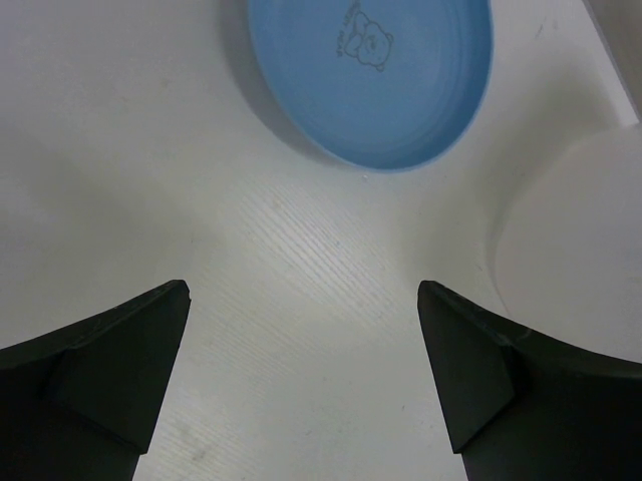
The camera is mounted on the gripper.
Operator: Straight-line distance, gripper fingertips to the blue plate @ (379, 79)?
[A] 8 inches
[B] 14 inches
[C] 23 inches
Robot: A
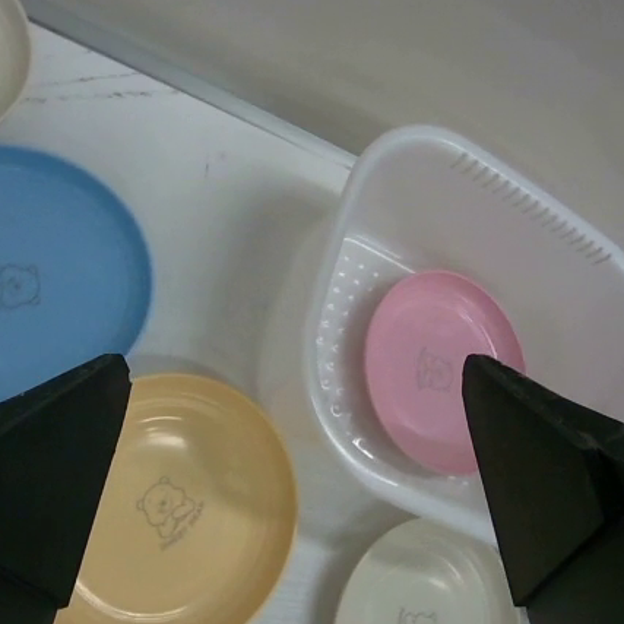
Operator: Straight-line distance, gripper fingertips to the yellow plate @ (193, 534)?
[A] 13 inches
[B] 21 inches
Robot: A
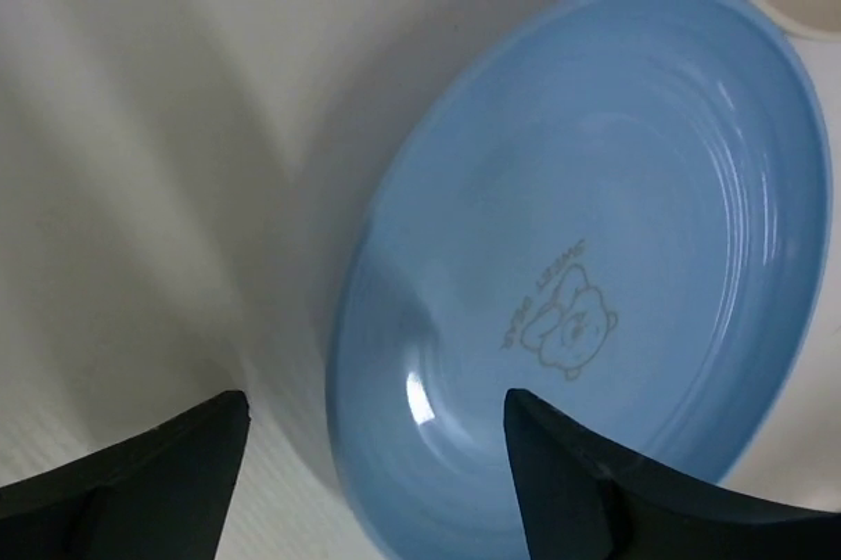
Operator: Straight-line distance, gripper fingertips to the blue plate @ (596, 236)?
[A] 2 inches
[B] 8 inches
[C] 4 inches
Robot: C
